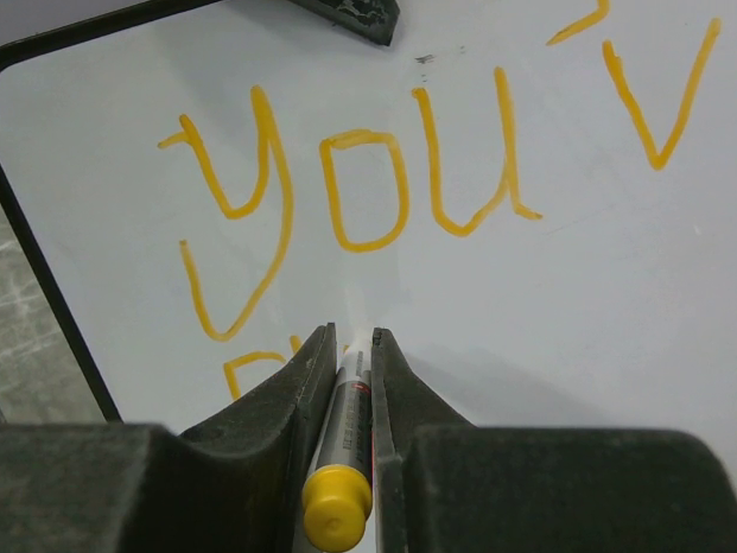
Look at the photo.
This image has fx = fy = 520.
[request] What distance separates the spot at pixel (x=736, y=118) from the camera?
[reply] Roughly 18.0 cm.
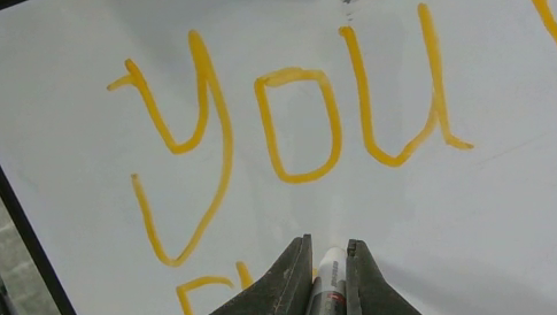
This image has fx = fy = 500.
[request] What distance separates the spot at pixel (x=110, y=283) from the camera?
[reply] Roughly 21.7 cm.
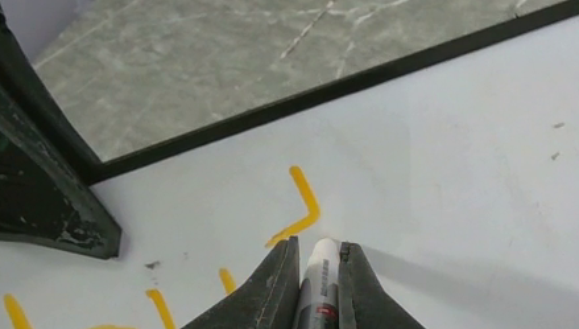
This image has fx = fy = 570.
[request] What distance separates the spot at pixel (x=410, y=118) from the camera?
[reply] Roughly 19.4 cm.
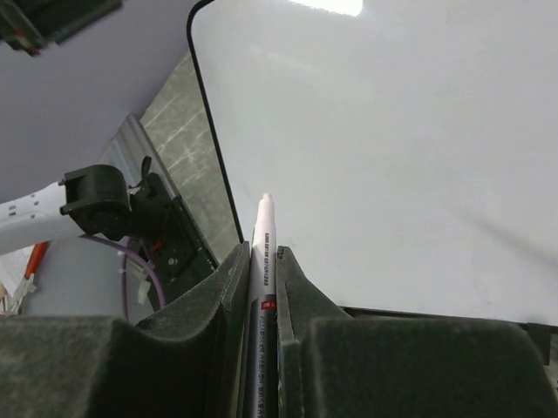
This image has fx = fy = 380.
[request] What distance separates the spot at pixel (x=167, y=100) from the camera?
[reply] Roughly 69.6 cm.
